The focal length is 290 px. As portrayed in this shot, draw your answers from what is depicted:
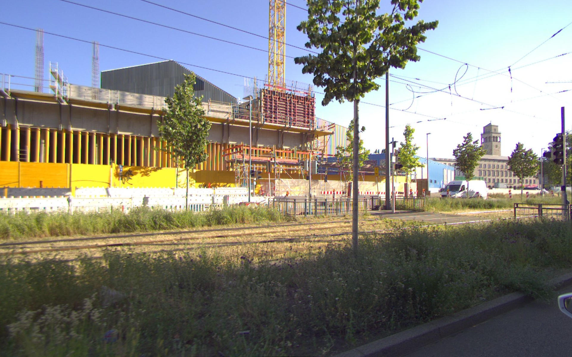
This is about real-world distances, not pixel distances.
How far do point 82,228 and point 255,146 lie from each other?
17.2 meters

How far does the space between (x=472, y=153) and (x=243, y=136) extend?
21.2 meters

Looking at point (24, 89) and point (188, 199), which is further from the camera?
point (24, 89)

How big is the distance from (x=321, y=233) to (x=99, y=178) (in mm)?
15147

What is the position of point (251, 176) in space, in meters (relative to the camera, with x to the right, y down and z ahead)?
(-3.47, -0.37, 27.79)

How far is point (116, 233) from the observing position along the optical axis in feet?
31.1

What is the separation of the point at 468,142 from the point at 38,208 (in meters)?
28.6

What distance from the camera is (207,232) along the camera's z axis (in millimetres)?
9742

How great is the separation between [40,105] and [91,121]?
10.7 feet

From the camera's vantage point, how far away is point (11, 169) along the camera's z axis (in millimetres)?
15463

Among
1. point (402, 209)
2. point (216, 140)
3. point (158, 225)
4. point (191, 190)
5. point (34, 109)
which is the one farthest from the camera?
point (216, 140)

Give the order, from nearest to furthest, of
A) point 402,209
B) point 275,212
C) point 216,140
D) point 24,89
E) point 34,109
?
point 275,212, point 402,209, point 24,89, point 34,109, point 216,140

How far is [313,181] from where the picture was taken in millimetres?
31463

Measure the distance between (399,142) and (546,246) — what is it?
29993 millimetres

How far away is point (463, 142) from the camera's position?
1008 inches

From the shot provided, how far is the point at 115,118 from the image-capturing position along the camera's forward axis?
24.0 meters

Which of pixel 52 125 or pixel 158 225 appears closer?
pixel 158 225

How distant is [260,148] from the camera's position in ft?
102

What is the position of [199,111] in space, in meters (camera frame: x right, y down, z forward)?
(-4.17, -3.13, 13.79)

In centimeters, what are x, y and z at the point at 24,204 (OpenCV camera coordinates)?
(-849, 75, 943)

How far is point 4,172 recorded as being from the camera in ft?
50.4

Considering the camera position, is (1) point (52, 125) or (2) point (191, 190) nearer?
(2) point (191, 190)

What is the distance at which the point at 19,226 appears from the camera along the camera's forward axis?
8997 mm
